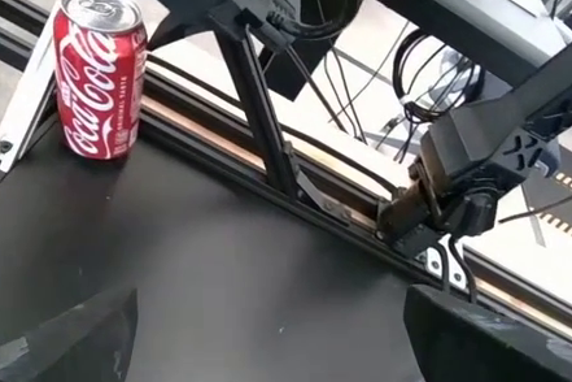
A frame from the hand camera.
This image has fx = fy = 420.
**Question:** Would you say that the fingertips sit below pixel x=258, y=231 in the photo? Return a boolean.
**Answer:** true

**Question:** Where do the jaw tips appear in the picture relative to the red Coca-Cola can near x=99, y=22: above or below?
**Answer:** below

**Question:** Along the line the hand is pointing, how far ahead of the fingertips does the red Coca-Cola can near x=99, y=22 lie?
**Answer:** about 21.6 centimetres

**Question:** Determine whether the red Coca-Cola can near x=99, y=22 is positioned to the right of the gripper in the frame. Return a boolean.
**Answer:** false

